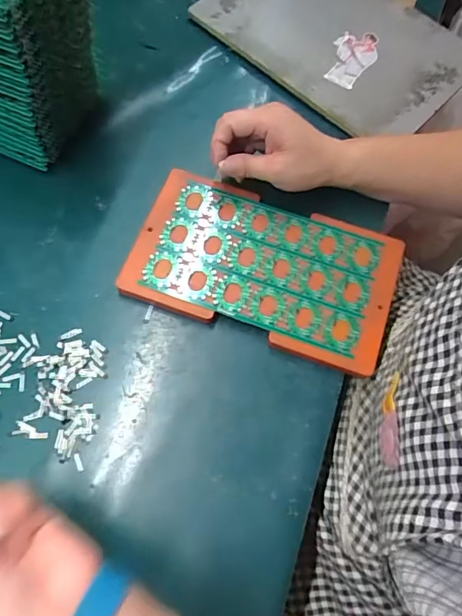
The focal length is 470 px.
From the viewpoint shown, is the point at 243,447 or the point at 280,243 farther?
the point at 280,243

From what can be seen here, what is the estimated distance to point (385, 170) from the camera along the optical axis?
0.433 metres

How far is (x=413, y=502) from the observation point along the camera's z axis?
274 millimetres

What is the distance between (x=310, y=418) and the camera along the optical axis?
0.397m

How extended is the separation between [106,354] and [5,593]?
0.694ft

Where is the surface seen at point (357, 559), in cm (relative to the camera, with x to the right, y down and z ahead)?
(10.5, 20.9, 39.2)

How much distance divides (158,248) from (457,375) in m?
0.273

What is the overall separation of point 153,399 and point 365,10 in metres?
0.514

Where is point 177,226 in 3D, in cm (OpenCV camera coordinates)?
(-5.0, -7.6, 44.2)

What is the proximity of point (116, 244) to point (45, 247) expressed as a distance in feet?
0.221

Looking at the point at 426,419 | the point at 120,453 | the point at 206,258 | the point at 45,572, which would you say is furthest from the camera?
the point at 206,258

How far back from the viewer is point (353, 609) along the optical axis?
1.340ft

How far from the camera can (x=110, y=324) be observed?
1.399 ft

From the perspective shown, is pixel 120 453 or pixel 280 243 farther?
pixel 280 243

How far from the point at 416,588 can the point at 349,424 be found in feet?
0.647

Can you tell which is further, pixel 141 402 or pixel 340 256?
pixel 340 256

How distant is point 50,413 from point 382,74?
49.4cm

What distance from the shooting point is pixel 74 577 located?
0.812 feet

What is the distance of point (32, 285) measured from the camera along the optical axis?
43.9cm

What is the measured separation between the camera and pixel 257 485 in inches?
14.87

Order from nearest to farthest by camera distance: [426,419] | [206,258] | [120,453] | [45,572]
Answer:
[45,572]
[426,419]
[120,453]
[206,258]

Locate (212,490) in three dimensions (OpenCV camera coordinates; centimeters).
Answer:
(-1.5, 14.7, 37.9)

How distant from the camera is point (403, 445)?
307 millimetres
